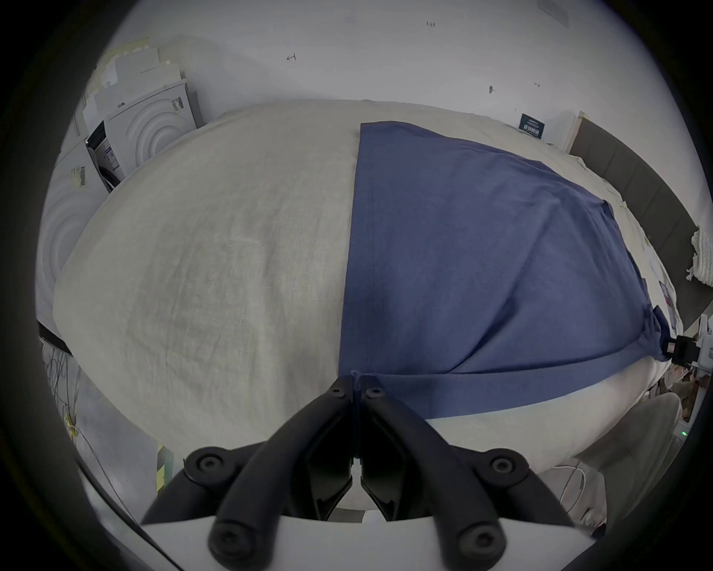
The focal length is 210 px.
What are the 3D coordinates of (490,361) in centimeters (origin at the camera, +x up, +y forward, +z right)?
(-5.3, 12.3, 9.3)

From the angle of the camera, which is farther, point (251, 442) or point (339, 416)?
point (251, 442)

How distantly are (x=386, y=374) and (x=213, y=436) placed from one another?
0.407 feet

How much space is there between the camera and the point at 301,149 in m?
0.29

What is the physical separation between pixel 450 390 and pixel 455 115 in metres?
0.92

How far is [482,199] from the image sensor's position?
210mm

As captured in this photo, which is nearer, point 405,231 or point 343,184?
point 405,231

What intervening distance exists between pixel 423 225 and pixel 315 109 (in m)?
0.63

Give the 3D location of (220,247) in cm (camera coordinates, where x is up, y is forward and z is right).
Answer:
(3.8, 17.5, -13.3)

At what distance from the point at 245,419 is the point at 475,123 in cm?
90.8

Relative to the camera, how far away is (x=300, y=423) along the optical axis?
0.07 metres

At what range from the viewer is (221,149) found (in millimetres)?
338

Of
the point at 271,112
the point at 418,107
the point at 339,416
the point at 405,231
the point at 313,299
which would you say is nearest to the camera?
the point at 339,416

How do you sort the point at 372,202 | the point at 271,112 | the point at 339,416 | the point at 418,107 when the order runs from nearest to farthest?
the point at 339,416 < the point at 372,202 < the point at 271,112 < the point at 418,107

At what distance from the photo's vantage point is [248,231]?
0.18m

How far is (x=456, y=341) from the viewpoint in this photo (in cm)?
12.9

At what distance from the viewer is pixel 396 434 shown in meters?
0.06

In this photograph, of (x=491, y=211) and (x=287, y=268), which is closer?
(x=287, y=268)

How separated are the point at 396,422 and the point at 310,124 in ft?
1.77

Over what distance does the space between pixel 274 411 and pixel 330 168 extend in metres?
0.27

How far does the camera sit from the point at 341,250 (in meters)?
0.17

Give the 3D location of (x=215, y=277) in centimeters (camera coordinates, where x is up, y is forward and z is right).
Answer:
(0.7, 15.6, -12.2)

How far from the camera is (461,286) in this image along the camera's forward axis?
149 millimetres
